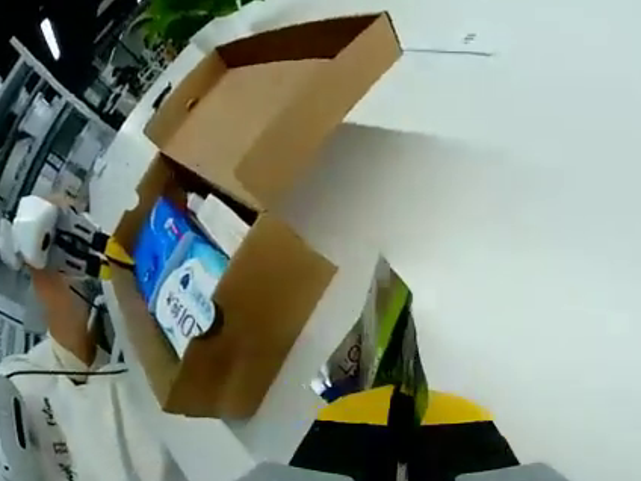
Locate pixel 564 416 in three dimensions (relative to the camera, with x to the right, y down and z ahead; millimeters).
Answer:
(131, 103, 119)

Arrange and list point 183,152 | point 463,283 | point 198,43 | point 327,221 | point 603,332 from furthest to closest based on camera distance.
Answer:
point 198,43, point 183,152, point 327,221, point 463,283, point 603,332

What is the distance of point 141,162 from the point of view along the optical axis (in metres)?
0.755

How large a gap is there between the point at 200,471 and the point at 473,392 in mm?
277

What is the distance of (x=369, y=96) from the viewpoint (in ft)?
1.078

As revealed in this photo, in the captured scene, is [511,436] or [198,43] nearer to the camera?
[511,436]

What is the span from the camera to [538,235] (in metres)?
0.172

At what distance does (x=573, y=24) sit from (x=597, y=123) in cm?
18.1

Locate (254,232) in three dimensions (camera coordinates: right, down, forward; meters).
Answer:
(-0.039, -0.005, 0.185)

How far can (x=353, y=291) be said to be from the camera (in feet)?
0.765

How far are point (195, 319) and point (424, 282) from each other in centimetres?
17.0

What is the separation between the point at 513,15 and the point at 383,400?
1.442ft

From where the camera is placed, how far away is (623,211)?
0.139 meters

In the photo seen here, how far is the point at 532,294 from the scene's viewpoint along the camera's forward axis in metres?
0.161

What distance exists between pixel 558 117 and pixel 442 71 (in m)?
0.139

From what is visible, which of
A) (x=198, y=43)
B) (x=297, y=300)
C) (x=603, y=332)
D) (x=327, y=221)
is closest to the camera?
(x=603, y=332)

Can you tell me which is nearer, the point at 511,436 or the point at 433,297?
the point at 511,436

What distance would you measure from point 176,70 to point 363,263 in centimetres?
149.0

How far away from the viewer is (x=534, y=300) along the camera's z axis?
0.521 ft

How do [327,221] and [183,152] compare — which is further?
[183,152]

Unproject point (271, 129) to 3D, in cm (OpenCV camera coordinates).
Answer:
(-3.0, -6.3, 17.3)

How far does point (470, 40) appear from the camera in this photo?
0.947 feet

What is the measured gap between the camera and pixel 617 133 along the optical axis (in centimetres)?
15.7
